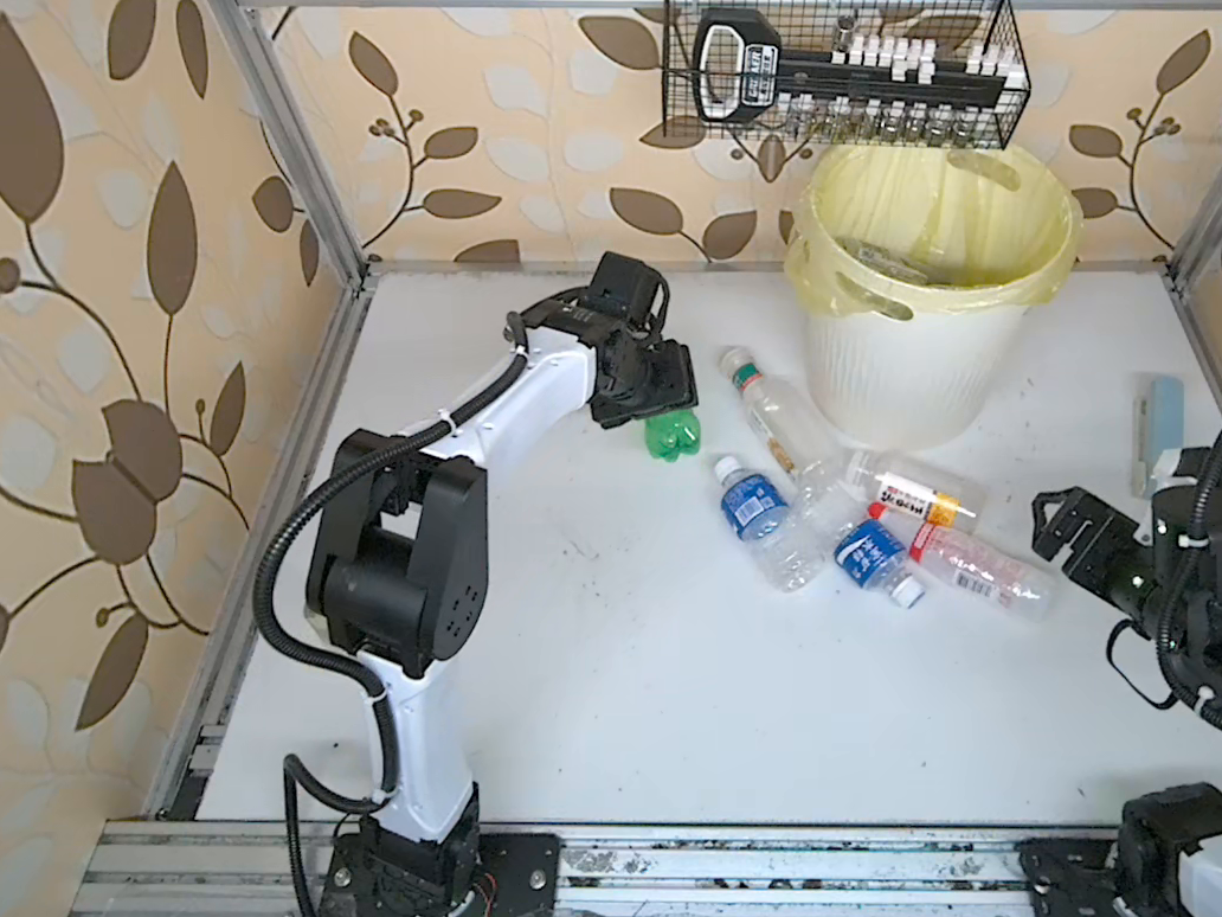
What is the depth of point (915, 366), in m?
0.909
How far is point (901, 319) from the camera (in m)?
0.840
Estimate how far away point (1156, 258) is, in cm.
125.1
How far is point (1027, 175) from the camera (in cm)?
93.1
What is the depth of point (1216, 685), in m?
0.543
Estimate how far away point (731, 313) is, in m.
1.203
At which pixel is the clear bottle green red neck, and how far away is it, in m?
(805, 448), 1.035 m
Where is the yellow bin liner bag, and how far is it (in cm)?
(926, 230), 105.3 cm
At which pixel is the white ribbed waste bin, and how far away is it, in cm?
(939, 379), 91.1 cm
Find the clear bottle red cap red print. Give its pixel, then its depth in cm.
(977, 569), 88.1 cm
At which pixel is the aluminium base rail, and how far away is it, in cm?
(621, 889), 76.2 cm
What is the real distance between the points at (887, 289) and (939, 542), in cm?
28.2
